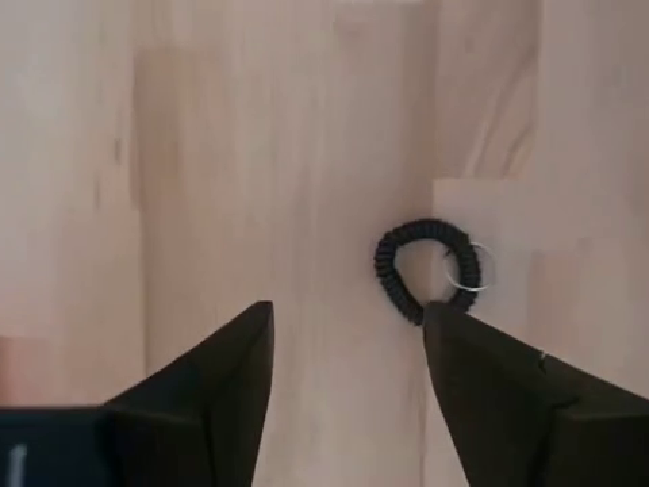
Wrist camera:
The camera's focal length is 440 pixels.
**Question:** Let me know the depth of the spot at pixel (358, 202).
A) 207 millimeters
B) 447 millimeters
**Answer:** A

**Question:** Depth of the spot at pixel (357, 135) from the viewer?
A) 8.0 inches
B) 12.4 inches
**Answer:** A

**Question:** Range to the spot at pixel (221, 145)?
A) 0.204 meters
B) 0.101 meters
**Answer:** A

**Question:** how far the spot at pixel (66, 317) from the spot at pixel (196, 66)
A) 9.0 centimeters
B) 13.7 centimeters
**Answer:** B

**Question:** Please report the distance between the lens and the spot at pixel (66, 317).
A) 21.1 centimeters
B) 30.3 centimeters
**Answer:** A

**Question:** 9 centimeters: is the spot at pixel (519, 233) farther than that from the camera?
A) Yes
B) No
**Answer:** A

